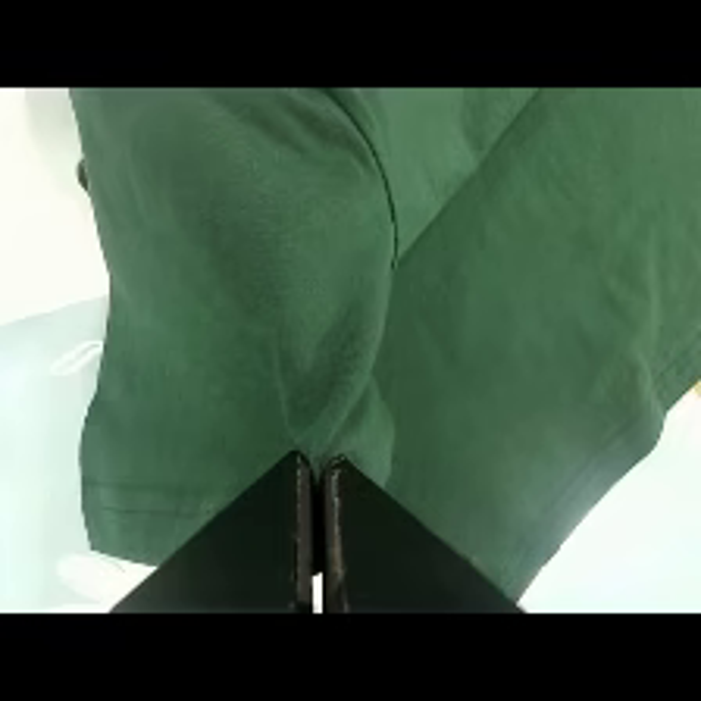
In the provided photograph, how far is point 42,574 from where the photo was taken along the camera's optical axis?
0.889 feet

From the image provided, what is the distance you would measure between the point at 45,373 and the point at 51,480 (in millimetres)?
39

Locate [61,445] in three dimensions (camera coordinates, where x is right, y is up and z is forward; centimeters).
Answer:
(-9.6, -3.0, 27.3)

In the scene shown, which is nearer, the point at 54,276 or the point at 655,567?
the point at 54,276

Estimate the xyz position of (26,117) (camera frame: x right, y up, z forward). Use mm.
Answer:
(-106, 87, 266)

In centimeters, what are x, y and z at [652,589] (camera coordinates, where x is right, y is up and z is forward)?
(17.8, -12.5, 41.0)

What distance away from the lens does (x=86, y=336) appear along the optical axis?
10.90 inches

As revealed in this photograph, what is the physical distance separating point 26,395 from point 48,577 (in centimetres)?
6.6

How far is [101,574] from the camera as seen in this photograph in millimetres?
280

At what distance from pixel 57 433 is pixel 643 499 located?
30.4 cm

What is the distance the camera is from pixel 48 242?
271 mm

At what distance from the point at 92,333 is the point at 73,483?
56 millimetres

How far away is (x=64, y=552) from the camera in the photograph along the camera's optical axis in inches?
10.80

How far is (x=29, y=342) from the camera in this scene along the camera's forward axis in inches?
10.58

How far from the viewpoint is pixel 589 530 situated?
1.273 ft

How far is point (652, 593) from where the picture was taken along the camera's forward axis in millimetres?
410

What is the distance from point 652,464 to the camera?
40.9 centimetres

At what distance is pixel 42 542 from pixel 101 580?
0.087 ft

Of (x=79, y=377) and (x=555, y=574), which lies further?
(x=555, y=574)
